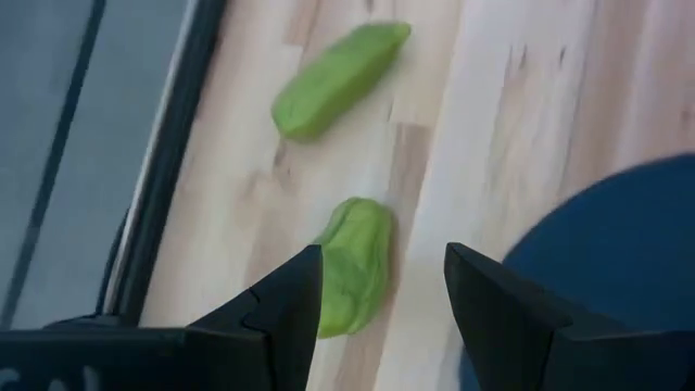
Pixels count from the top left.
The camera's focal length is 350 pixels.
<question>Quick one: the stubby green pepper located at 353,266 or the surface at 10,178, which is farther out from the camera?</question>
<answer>The surface at 10,178</answer>
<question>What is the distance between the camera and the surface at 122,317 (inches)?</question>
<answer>About 12.5in</answer>
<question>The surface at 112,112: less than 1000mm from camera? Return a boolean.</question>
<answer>False</answer>
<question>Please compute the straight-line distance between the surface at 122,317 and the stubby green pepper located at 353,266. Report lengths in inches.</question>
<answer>About 9.2in</answer>
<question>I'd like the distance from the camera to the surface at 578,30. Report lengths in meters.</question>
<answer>About 0.266m</answer>
